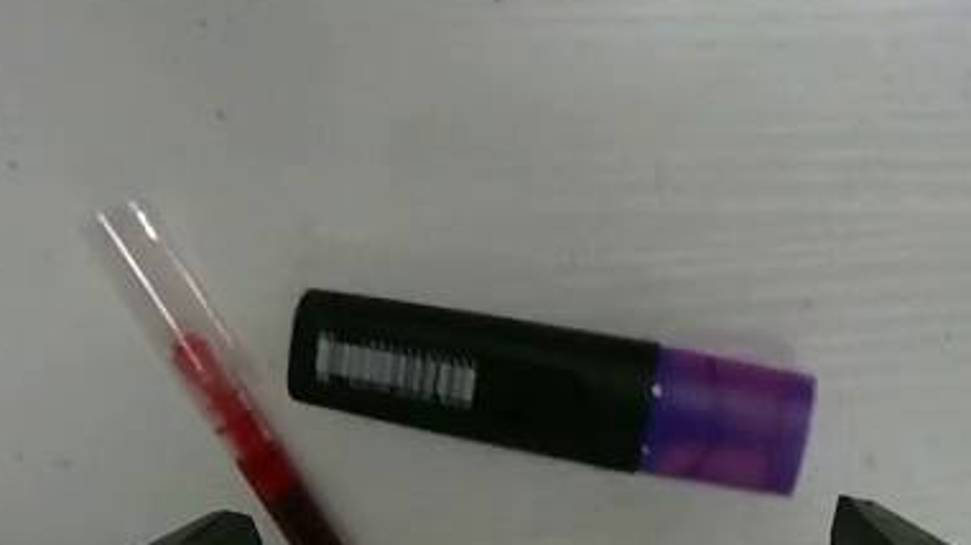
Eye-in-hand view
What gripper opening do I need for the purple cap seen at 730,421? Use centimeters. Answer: Close to 3.1 cm.
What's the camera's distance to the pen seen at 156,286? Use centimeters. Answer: Approximately 20.7 cm.
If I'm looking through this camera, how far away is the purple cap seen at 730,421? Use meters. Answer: 0.199 m, roughly.
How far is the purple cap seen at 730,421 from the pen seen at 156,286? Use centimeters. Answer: Looks like 12.1 cm.
